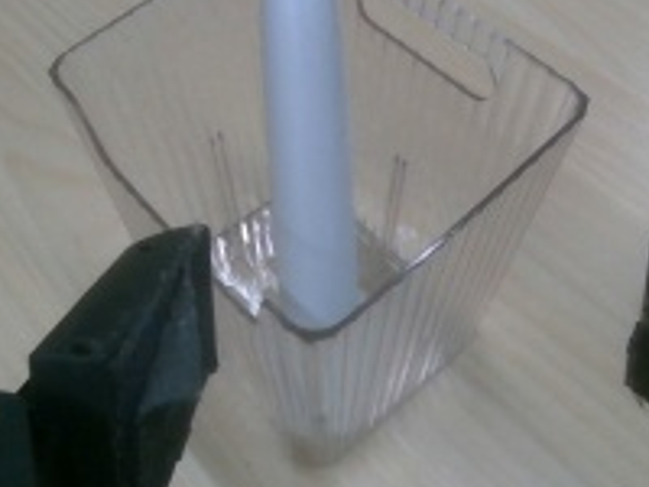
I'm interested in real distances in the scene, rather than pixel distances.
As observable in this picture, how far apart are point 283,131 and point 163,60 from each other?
0.04 metres

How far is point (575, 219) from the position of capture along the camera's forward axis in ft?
0.94

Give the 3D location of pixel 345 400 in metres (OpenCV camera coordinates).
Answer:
(0.006, 0.041, 0.185)

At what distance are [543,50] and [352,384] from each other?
23.6cm

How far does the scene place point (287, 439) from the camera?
23.1cm

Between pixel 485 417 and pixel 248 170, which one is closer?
pixel 485 417

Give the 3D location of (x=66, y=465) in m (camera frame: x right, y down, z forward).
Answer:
(-0.025, 0.021, 0.070)

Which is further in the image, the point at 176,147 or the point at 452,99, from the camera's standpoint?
the point at 176,147

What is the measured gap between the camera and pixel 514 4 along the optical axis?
1.193ft

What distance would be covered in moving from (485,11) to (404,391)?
0.730ft

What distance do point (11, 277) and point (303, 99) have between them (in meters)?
0.14

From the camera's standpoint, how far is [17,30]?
35.0cm

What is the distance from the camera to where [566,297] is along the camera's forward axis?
26.7cm

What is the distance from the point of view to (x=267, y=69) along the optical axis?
0.20m

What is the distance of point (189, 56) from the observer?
0.22 metres

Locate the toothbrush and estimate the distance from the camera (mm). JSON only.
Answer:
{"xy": [309, 160], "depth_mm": 203}

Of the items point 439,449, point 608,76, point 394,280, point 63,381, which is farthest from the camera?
point 608,76

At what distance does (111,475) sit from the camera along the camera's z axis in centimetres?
7.0

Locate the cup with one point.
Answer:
(488, 189)
